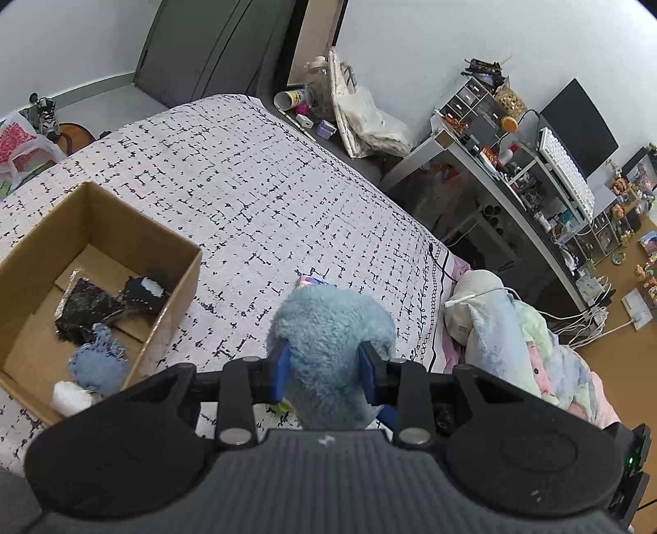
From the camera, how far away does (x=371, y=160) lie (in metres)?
0.888

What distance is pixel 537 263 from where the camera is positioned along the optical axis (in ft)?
3.497

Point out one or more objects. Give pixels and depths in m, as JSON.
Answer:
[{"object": "cluttered desk", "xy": [534, 173], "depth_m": 0.800}, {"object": "fluffy light-blue plush", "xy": [333, 329], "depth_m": 0.134}, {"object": "pillow", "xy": [513, 329], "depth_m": 0.451}, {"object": "patterned bedspread", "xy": [255, 185], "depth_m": 0.485}, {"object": "small blue plush", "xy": [99, 362], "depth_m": 0.202}, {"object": "cardboard box", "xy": [181, 288], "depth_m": 0.228}]

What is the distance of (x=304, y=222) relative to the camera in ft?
1.619

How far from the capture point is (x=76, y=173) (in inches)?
11.65

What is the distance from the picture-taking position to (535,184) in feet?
2.792

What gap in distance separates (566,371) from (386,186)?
29.27 inches

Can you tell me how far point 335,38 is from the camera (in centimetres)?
86.3

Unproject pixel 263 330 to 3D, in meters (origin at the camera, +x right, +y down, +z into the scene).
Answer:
(-0.071, 0.064, 0.343)

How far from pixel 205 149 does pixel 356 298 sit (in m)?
0.449

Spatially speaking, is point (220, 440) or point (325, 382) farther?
point (325, 382)

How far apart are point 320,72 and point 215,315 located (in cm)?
80.6

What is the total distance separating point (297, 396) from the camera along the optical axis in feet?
0.427

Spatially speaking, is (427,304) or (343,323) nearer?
(343,323)

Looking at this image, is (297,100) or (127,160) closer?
(127,160)

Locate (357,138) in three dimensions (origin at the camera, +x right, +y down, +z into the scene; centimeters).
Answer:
(9.1, -39.4, 82.2)

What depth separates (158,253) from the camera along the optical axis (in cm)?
26.5

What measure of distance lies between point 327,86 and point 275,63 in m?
0.172
